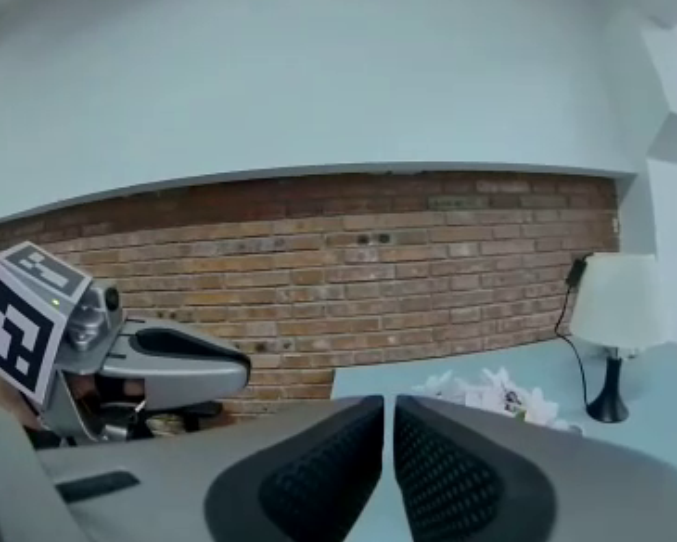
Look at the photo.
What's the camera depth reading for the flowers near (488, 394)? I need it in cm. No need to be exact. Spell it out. thirty-three centimetres
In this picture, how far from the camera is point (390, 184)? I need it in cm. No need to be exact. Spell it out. ninety centimetres
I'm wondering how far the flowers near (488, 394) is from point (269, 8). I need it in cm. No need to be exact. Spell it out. one hundred twenty-five centimetres
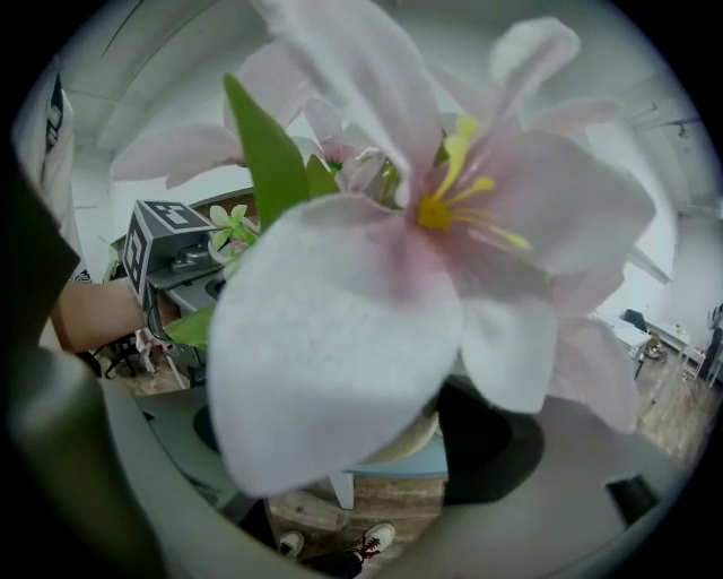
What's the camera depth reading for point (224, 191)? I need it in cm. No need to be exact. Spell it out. seventy-five centimetres
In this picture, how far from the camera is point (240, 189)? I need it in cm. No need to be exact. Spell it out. seventy-five centimetres
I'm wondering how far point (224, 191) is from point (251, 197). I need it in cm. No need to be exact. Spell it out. seventeen centimetres
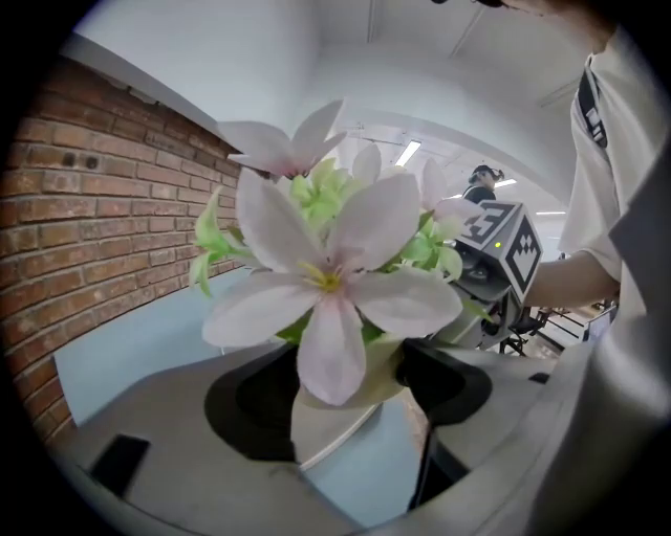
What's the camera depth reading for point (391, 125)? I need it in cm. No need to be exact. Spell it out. one hundred twelve centimetres
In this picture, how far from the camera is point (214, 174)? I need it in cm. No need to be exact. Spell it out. fifty-five centimetres
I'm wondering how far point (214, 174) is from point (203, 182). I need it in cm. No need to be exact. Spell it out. eight centimetres
